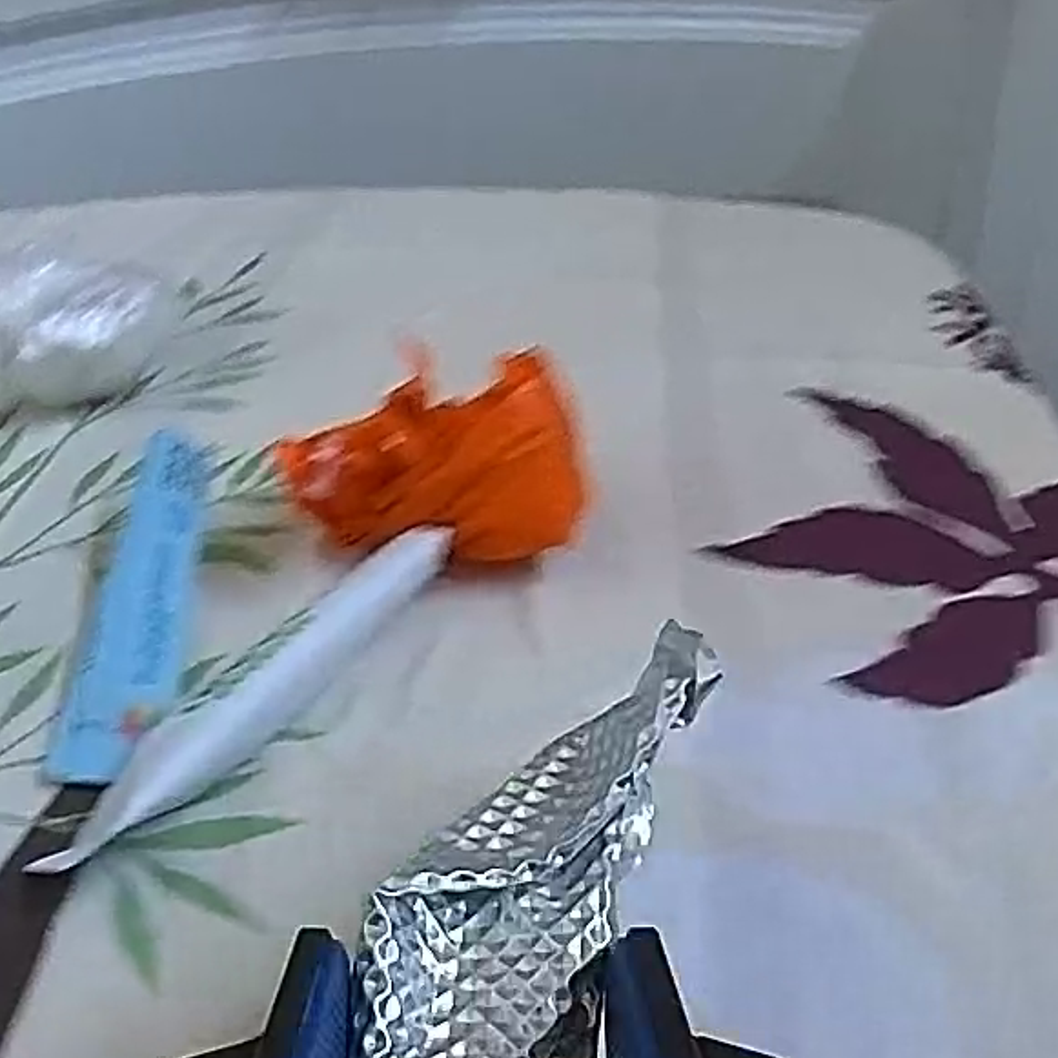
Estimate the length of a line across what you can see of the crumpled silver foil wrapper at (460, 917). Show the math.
Real size ≈ 2.6 cm
Edges: (377, 890), (598, 964)
Size in pixels = sqrt((598 - 377)^2 + (964 - 890)^2) = 233 px
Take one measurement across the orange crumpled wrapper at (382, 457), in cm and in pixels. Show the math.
Real size ≈ 6.2 cm
Edges: (270, 454), (585, 464)
Size in pixels = sqrt((585 - 270)^2 + (464 - 454)^2) = 315 px
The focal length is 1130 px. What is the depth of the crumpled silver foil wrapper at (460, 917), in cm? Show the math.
Depth = focal length * real size / size in pixels = 1130 * 2.6 / 233 = 12.6 cm
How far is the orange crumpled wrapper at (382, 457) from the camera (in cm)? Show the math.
Depth = focal length * real size / size in pixels = 1130 * 6.2 / 315 = 22.2 cm
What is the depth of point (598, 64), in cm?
62.6
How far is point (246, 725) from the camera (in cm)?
17.5
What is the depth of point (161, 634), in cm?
20.2
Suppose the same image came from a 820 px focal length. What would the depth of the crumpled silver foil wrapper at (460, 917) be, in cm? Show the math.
Depth = focal length * real size / size in pixels = 820 * 2.6 / 233 = 9.2 cm
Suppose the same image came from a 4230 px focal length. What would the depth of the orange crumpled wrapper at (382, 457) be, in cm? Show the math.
Depth = focal length * real size / size in pixels = 4230 * 6.2 / 315 = 83.3 cm
